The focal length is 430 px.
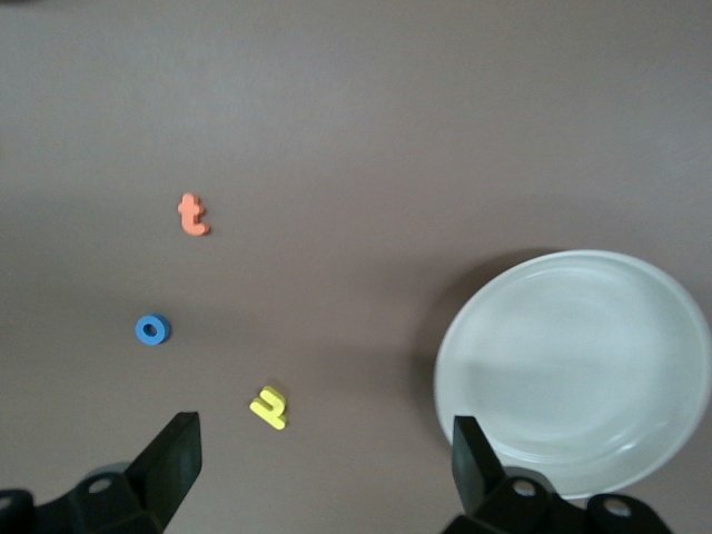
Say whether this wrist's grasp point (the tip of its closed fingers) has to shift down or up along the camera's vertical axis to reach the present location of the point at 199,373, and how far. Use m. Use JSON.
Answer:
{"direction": "down", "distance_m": 0.029}

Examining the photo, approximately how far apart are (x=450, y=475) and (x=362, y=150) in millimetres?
279

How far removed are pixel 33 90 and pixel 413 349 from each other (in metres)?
0.35

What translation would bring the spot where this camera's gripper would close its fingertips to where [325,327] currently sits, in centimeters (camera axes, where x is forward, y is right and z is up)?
(18.3, -1.6, 1.2)

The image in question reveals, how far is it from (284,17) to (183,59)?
81 mm

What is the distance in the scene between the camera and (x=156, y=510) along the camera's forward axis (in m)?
0.12

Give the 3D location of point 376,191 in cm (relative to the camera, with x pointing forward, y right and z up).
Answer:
(32.3, 1.3, 5.7)

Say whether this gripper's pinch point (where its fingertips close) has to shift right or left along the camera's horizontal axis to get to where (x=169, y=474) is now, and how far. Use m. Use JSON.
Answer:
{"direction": "left", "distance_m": 0.044}

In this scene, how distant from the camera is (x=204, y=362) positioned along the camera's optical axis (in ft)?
1.18

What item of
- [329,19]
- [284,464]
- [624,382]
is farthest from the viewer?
[284,464]

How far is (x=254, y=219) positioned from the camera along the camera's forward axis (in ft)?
1.09

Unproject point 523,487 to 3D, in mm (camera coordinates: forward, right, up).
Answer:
(103, 40, -53)

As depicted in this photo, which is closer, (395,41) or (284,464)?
(395,41)

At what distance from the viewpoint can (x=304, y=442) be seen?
36.9 cm

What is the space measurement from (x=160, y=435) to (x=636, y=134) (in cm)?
34.3

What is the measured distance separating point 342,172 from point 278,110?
0.07 metres

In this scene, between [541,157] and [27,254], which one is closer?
[541,157]

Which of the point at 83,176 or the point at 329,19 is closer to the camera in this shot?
the point at 329,19

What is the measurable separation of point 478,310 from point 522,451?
0.13m

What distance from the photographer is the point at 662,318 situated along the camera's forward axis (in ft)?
1.03

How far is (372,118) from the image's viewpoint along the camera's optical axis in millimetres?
312

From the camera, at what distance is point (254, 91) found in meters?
0.31

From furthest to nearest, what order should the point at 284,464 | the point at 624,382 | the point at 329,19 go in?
the point at 284,464 > the point at 624,382 > the point at 329,19

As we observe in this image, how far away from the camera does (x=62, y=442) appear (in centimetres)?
38.5

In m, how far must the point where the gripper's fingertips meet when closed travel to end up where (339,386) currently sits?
0.20

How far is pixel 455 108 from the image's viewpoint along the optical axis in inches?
12.10

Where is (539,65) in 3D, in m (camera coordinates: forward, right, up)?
(0.298, 0.126, 0.142)
